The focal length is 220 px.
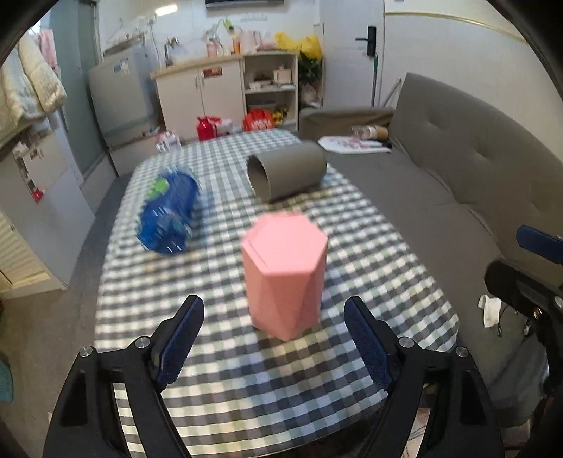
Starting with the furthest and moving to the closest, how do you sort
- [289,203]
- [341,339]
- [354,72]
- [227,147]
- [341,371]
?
1. [354,72]
2. [227,147]
3. [289,203]
4. [341,339]
5. [341,371]

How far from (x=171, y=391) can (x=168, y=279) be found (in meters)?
0.124

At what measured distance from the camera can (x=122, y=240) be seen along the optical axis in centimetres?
26.3

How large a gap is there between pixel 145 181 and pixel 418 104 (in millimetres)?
1156

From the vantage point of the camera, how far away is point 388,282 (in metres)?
0.206

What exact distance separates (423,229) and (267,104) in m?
1.744

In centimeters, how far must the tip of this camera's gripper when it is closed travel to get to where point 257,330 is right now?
7.1

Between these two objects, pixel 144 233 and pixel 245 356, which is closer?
pixel 245 356

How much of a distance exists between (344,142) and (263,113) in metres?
0.942

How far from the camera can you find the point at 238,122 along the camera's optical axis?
5.399 ft

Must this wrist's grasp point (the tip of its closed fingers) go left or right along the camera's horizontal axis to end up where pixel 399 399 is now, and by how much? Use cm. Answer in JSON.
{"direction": "right", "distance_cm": 3.8}

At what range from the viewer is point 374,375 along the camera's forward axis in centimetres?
6.8

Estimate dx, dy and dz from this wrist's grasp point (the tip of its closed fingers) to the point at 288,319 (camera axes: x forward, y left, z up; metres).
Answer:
(0.016, -0.011, -0.020)

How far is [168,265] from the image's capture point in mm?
234

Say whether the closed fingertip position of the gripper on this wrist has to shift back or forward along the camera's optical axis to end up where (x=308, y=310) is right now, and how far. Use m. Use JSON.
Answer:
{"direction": "forward", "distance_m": 0.019}

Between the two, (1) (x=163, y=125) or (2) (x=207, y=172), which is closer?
(2) (x=207, y=172)

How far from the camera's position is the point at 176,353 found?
74 mm

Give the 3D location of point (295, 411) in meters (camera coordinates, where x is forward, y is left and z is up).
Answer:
(0.131, -0.017, -0.134)

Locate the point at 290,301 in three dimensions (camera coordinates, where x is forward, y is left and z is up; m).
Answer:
(0.131, -0.011, -0.037)

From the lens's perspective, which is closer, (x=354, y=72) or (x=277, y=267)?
(x=277, y=267)

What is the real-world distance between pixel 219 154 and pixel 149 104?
1550 mm

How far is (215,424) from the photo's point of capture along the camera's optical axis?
0.401 ft

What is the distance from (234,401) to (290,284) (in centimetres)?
11.3

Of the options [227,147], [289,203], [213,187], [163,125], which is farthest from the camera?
[163,125]

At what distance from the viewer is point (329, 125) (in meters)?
0.938

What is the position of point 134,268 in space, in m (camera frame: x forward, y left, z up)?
(0.231, 0.174, -0.034)

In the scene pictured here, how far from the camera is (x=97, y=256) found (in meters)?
0.910
